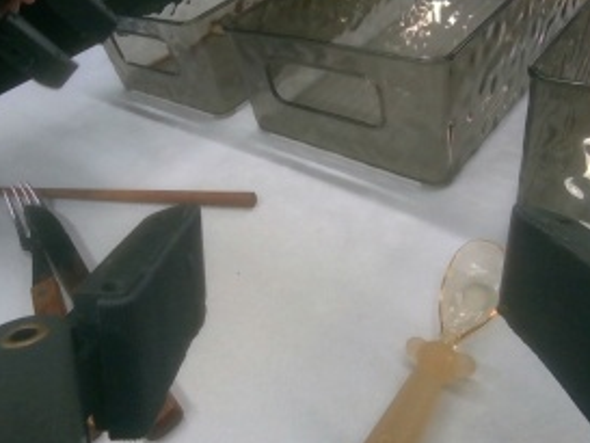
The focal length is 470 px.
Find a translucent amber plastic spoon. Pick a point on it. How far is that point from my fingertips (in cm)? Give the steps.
Where the fingertips would meet: pixel (347, 228), depth ≈ 11.2 cm
Translucent amber plastic spoon: pixel (467, 301), depth ≈ 20.3 cm
Ahead = object depth − fingertip depth = 20.3 − 11.2 = 9.1 cm
Right of the fingertips ≈ 5.9 cm
Down from the fingertips ≈ 3.7 cm
Distance = √(ahead² + right² + down²) = √(9.1² + 5.9² + 3.7²) = 11.5 cm
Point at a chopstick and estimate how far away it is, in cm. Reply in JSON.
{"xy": [210, 197], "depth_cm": 28.7}
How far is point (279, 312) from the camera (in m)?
0.22
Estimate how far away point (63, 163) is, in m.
0.36
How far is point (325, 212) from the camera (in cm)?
26.2
